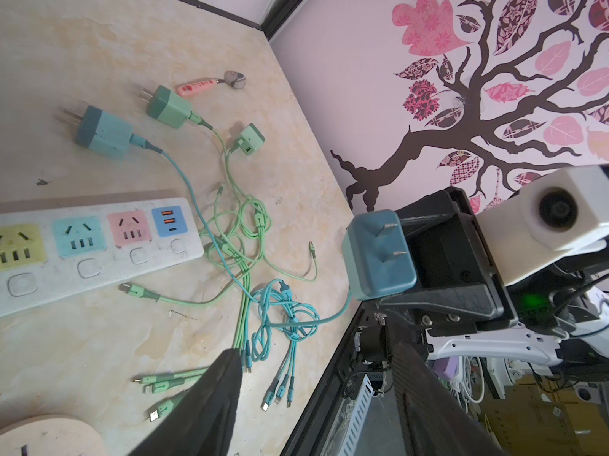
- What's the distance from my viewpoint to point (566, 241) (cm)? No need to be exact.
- 12cm.
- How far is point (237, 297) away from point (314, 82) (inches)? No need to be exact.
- 26in.
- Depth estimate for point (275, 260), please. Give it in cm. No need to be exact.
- 47cm.
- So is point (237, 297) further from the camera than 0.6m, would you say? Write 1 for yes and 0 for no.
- 0
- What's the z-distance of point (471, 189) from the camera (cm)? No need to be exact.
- 65cm.
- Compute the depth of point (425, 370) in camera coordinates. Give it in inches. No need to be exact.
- 3in.
